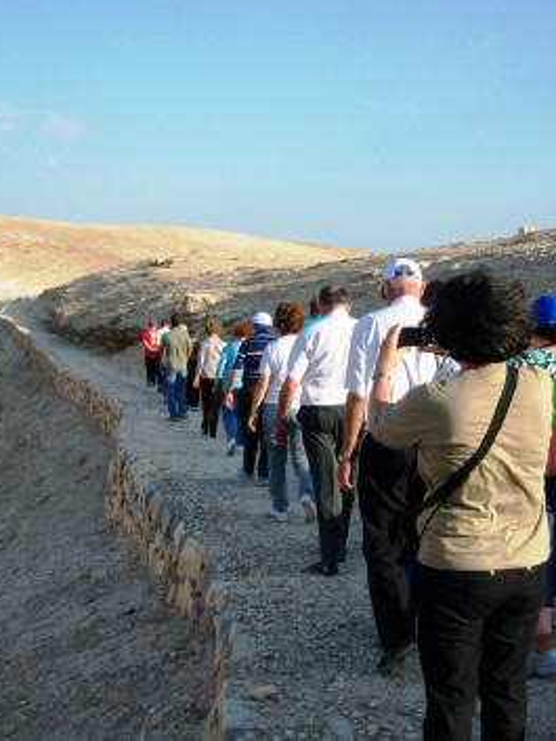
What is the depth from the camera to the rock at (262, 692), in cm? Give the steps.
Opposite edges: (248, 694), (277, 691)
Actual size parallel to the image plane: about 13.3 cm
Size in pixels = sqrt((277 - 248)^2 + (694 - 691)^2) = 29 px
Focal length: about 880 px
Depth = focal length * actual size / size in pixels = 880 * 13.3 / 29 = 403.6 cm
